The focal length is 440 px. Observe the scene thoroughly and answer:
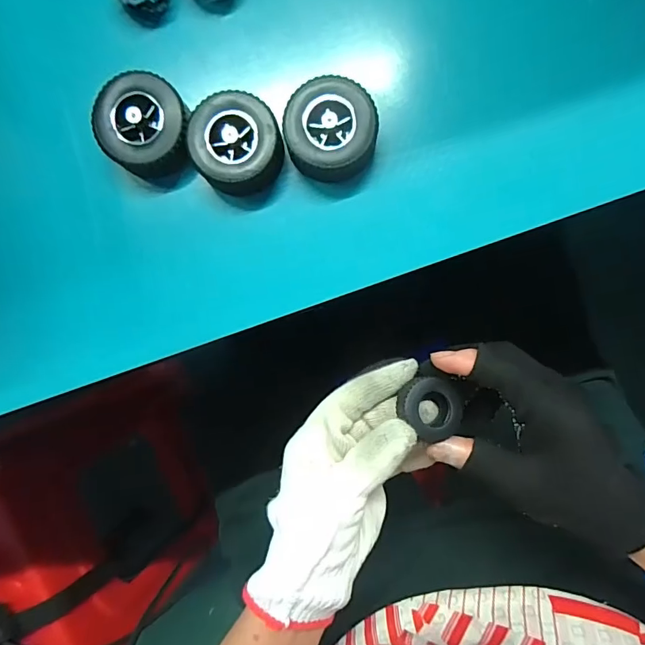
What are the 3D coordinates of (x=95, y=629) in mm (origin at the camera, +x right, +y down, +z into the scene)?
(-255, 346, 492)

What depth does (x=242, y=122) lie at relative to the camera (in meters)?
0.188

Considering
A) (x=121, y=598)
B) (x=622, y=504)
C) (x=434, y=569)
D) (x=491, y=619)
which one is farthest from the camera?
(x=121, y=598)

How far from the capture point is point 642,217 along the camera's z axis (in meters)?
0.909

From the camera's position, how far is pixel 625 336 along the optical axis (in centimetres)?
96.8

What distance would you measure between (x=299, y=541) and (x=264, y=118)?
0.211 meters

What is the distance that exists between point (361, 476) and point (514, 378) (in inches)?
3.83

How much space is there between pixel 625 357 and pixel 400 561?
91.6cm

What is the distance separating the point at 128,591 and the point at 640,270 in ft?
3.616

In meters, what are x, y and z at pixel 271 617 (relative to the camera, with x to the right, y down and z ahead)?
(-0.028, 0.165, 0.242)

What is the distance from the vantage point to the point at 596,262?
0.979 metres

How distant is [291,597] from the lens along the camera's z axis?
0.239m

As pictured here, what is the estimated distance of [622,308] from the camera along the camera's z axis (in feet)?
3.171

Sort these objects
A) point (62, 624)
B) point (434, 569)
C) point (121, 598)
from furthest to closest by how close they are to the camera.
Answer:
1. point (121, 598)
2. point (62, 624)
3. point (434, 569)

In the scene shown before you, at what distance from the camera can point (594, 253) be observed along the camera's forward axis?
0.974 metres

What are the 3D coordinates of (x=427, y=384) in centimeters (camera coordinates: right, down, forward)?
(6.1, 3.7, 25.6)

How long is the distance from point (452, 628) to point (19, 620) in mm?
447

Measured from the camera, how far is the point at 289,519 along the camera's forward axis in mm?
248

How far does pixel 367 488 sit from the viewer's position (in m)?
0.238

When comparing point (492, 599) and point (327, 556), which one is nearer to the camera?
point (327, 556)

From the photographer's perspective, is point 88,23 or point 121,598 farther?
point 121,598

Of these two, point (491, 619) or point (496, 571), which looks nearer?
point (491, 619)

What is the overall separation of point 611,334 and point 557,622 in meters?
0.895
